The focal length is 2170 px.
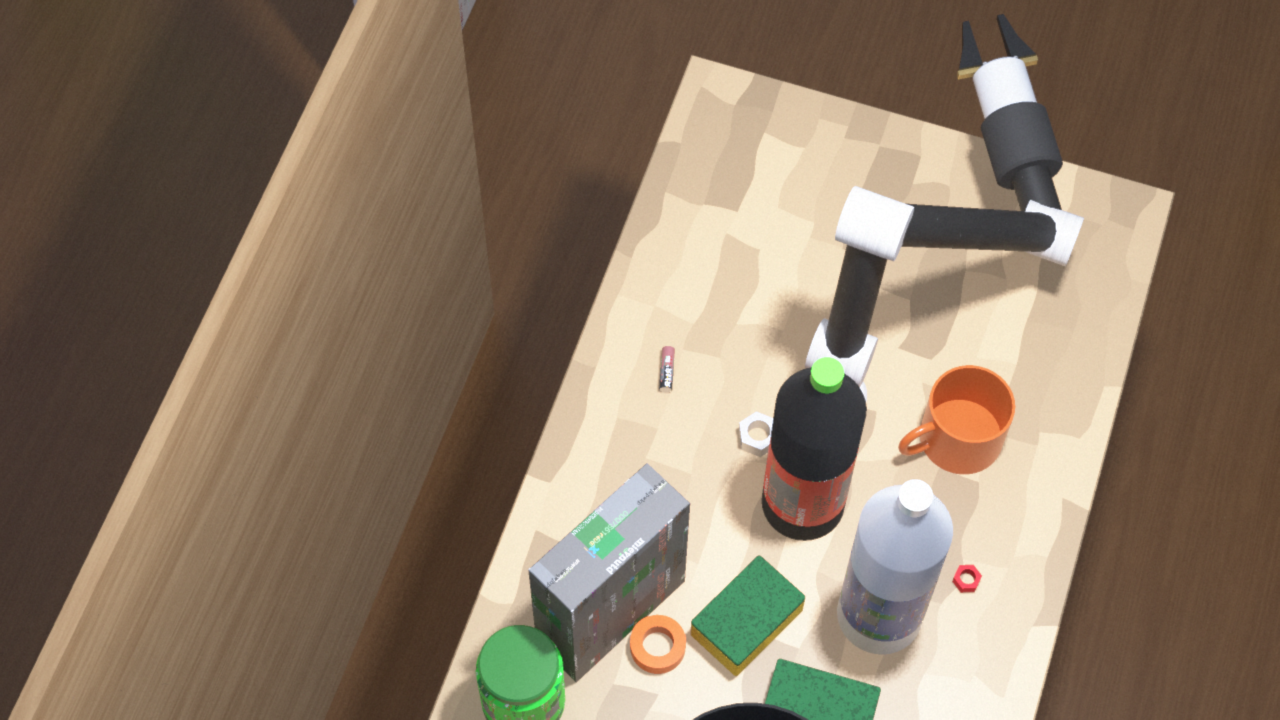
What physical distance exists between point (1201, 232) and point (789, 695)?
1554 millimetres

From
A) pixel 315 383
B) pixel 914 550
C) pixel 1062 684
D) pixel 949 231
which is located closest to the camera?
pixel 914 550

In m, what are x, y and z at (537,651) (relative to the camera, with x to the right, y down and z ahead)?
(-0.098, 0.280, 2.086)

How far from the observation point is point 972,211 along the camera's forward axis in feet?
7.10

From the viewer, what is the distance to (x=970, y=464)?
2.28 meters

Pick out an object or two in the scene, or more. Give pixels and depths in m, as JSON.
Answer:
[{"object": "mug", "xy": [964, 420], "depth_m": 2.328}, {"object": "nut", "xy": [969, 571], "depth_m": 2.247}]

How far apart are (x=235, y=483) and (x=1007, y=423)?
32.42 inches

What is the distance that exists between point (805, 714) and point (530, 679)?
285 millimetres

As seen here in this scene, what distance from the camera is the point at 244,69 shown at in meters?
3.55

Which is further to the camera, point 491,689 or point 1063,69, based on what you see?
point 1063,69

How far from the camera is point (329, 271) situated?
8.013ft

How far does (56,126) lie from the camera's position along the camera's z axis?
3.50 metres

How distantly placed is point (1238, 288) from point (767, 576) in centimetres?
145.6

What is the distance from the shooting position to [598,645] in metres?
2.16

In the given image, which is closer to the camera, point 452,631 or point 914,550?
point 914,550

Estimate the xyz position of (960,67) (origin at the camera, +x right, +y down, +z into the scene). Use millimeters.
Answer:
(350, -319, 2369)

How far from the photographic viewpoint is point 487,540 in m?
3.18

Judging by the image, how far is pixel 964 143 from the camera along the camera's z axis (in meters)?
2.49
